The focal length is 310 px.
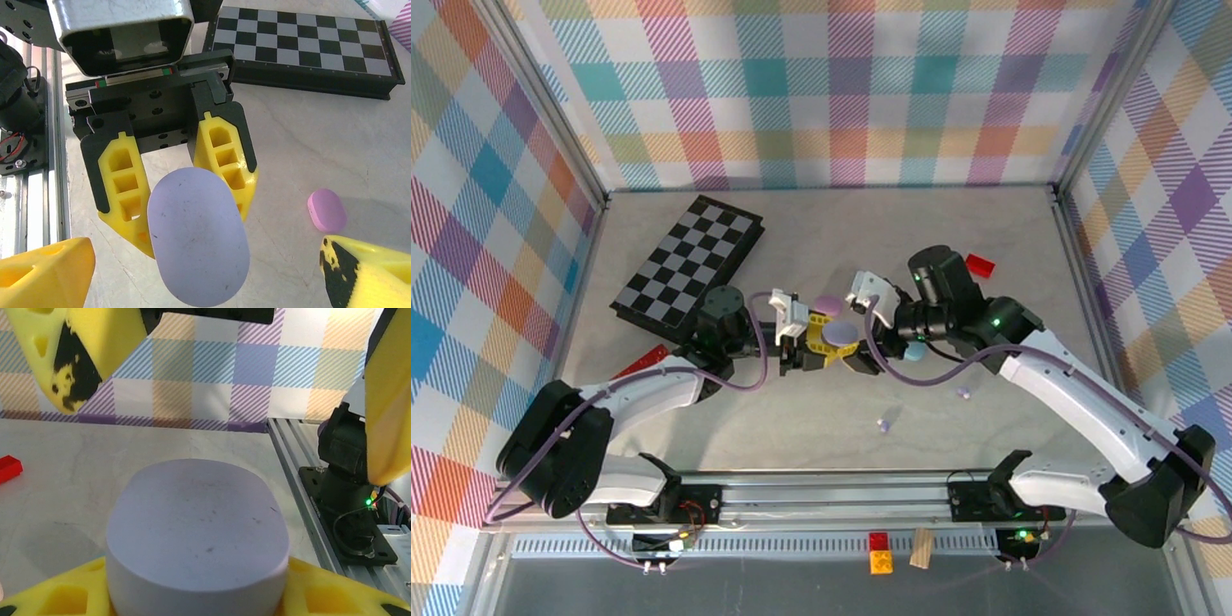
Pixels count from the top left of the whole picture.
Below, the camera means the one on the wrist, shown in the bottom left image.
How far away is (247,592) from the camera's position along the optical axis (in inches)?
2.18

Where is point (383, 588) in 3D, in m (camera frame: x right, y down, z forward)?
(0.197, 0.140, 0.355)

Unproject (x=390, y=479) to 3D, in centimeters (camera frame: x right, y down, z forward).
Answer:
(4.1, 0.4, 7.2)

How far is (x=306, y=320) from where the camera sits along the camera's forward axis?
0.62 m

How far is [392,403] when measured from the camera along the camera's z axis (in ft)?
0.25

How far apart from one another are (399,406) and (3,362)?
0.78 m

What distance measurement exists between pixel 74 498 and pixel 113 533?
1.363 feet

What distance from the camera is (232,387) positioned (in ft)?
2.27

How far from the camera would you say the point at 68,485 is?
0.47 m

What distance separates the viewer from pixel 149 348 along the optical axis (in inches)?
25.36

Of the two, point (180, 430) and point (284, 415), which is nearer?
point (180, 430)

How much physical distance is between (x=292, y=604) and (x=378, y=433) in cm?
4.8

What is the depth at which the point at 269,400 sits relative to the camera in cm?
70.9

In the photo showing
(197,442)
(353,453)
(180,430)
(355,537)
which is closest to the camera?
(353,453)

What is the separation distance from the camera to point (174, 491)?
76 mm

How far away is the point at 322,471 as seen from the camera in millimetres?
535

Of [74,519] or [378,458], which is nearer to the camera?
[378,458]

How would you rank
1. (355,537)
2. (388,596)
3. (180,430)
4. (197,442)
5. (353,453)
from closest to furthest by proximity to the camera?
(388,596)
(353,453)
(355,537)
(197,442)
(180,430)

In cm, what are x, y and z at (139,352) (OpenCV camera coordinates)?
(-14.0, -23.1, 64.9)

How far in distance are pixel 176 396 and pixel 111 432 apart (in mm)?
174

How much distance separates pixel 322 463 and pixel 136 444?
0.34 m

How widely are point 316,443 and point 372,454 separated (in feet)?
1.92
